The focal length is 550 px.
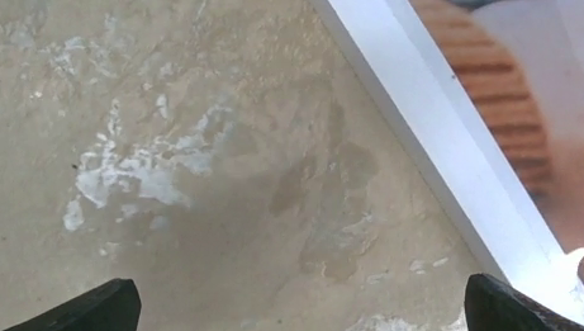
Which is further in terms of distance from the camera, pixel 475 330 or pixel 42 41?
pixel 42 41

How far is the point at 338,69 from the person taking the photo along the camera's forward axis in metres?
0.230

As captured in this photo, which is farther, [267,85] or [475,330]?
[267,85]

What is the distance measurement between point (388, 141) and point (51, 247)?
0.140m

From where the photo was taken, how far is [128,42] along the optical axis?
0.221 meters

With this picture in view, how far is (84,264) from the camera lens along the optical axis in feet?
0.698

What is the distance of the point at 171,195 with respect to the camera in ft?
0.716

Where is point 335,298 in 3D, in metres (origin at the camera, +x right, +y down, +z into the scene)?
(0.018, 0.055, 0.222)

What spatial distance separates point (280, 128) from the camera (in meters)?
0.225

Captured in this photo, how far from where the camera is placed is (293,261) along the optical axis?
0.727 ft

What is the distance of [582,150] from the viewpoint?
0.234m

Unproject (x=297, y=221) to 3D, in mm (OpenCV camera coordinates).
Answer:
(2, 23, 223)

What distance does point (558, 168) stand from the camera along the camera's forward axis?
0.757ft

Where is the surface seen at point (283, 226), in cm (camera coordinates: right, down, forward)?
(-0.3, 2.5, 22.2)

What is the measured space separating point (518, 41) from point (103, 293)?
192mm

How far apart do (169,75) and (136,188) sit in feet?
0.152

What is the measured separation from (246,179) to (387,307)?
0.079m

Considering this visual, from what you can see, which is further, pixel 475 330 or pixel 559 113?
pixel 559 113

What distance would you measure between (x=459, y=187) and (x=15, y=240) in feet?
0.569

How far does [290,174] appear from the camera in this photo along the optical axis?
0.735 feet

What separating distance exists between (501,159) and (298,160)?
0.282ft
